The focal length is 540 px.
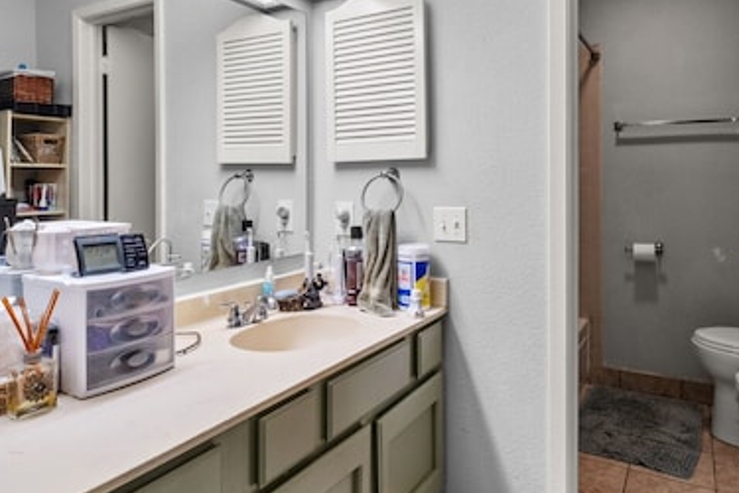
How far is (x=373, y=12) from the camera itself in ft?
6.09

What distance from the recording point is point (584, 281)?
3.23 metres

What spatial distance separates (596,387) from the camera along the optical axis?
3.27 meters

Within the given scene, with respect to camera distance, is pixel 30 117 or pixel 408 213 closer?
pixel 30 117

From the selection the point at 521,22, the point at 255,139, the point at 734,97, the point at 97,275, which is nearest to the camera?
the point at 97,275

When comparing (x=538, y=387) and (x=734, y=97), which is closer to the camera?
(x=538, y=387)

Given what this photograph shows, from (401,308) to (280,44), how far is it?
107 centimetres

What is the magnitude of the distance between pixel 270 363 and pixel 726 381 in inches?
89.1

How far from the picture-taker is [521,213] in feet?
5.66

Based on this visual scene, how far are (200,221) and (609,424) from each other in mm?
2247

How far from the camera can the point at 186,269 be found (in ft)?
5.63

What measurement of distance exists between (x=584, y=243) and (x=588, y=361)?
0.68 meters

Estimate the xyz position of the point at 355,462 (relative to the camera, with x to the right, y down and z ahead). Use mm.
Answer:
(-33, 543, 1475)

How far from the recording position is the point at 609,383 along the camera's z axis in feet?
10.7

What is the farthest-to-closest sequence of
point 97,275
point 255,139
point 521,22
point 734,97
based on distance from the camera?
point 734,97, point 255,139, point 521,22, point 97,275

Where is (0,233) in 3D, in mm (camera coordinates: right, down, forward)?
(-835, -38, 1258)

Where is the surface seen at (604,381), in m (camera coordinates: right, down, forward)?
(1.39, 0.78, 3.28)

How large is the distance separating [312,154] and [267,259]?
17.5 inches

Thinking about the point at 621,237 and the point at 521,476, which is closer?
the point at 521,476

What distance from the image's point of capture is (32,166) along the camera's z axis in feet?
4.26

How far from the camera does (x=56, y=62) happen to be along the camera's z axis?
1.31 metres

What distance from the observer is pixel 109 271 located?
1215mm

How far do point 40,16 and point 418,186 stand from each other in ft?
3.95
